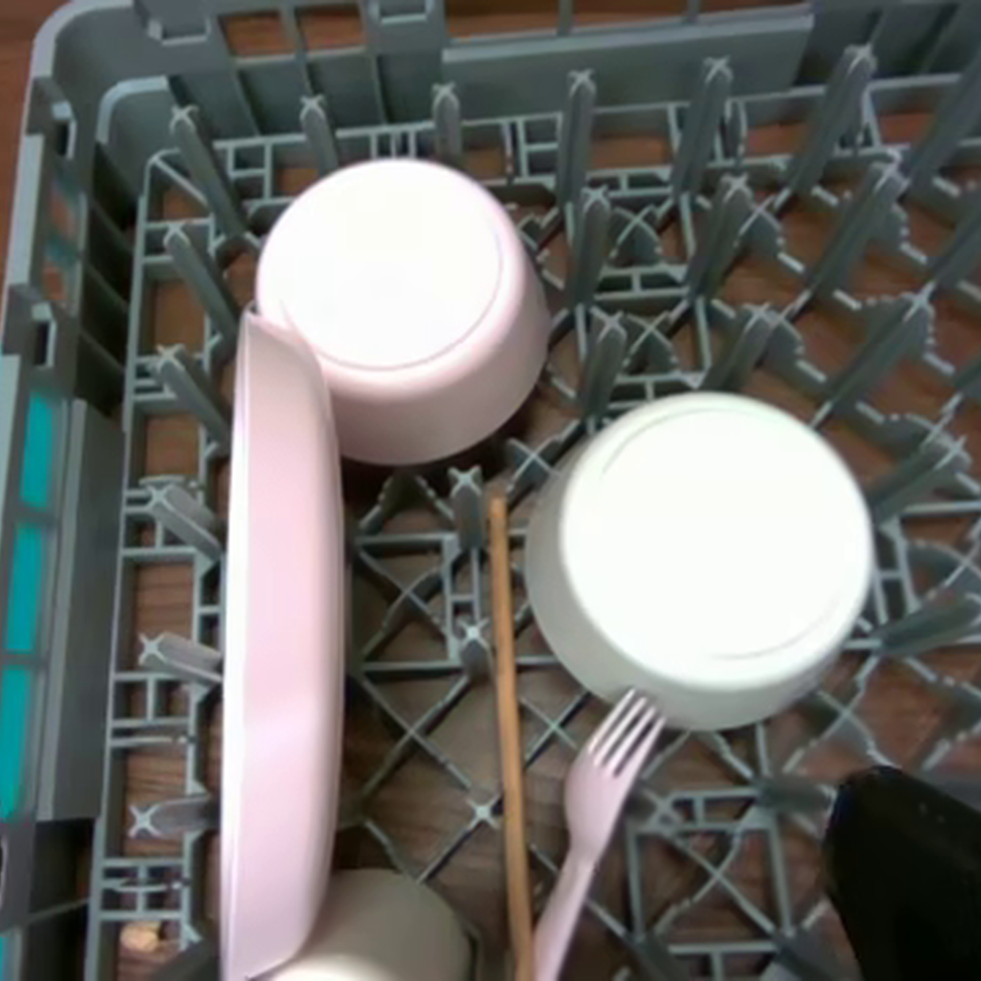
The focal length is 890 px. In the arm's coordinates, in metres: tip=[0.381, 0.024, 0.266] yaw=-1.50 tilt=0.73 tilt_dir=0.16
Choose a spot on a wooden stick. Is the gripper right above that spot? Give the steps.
Wooden stick: pixel (510, 737)
Going straight down, the gripper lands at: (468, 776)
Error right in the image ≈ 0.016 m
Error up in the image ≈ 0.014 m
Image right, in the arm's axes = (cos(yaw), sin(yaw)) = (cos(-1.50), sin(-1.50)) = (0.071, -0.997)
Image up, in the arm's axes = (-sin(yaw), cos(yaw)) = (0.997, 0.071)
Move = error right * image right + error up * image up = 0.016 * (0.071, -0.997) + 0.014 * (0.997, 0.071) = (0.015, -0.015) m
Target = tip + move = (0.381, 0.024) + (0.015, -0.015) = (0.396, 0.009) m
Length of the move = sqrt(0.015^2 + (-0.015)^2) = 0.021 m
Lined up (within 0.02 m)? 0.021 >= 0.02, so no
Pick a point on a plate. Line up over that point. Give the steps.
Plate: pixel (276, 655)
Going straight down, the gripper lands at: (468, 776)
Error right in the image ≈ -0.033 m
Error up in the image ≈ 0.024 m
Image right, in the arm's axes = (cos(yaw), sin(yaw)) = (cos(-1.50), sin(-1.50)) = (0.071, -0.997)
Image up, in the arm's axes = (-sin(yaw), cos(yaw)) = (0.997, 0.071)
Move = error right * image right + error up * image up = -0.033 * (0.071, -0.997) + 0.024 * (0.997, 0.071) = (0.022, 0.035) m
Target = tip + move = (0.381, 0.024) + (0.022, 0.035) = (0.403, 0.059) m
Length of the move = sqrt(0.022^2 + 0.035^2) = 0.041 m
Lined up before moving (within 0.02 m)? 0.041 >= 0.02, so no
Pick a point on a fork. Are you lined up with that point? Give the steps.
Fork: pixel (587, 816)
Going straight down, the gripper lands at: (468, 776)
Error right in the image ≈ 0.038 m
Error up in the image ≈ -0.011 m
Image right, in the arm's axes = (cos(yaw), sin(yaw)) = (cos(-1.50), sin(-1.50)) = (0.071, -0.997)
Image up, in the arm's axes = (-sin(yaw), cos(yaw)) = (0.997, 0.071)
Move = error right * image right + error up * image up = 0.038 * (0.071, -0.997) + (-0.011) * (0.997, 0.071) = (-0.008, -0.039) m
Target = tip + move = (0.381, 0.024) + (-0.008, -0.039) = (0.373, -0.015) m
Length of the move = sqrt((-0.008)^2 + (-0.039)^2) = 0.040 m
Lined up (within 0.02 m)? 0.040 >= 0.02, so no
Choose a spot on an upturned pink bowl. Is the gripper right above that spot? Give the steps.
Upturned pink bowl: pixel (399, 301)
Going straight down, the gripper lands at: (468, 776)
Error right in the image ≈ -0.022 m
Error up in the image ≈ 0.159 m
Image right, in the arm's axes = (cos(yaw), sin(yaw)) = (cos(-1.50), sin(-1.50)) = (0.071, -0.997)
Image up, in the arm's axes = (-sin(yaw), cos(yaw)) = (0.997, 0.071)
Move = error right * image right + error up * image up = -0.022 * (0.071, -0.997) + 0.159 * (0.997, 0.071) = (0.157, 0.033) m
Target = tip + move = (0.381, 0.024) + (0.157, 0.033) = (0.538, 0.057) m
Length of the move = sqrt(0.157^2 + 0.033^2) = 0.160 m
Lined up (within 0.02 m)? 0.160 >= 0.02, so no
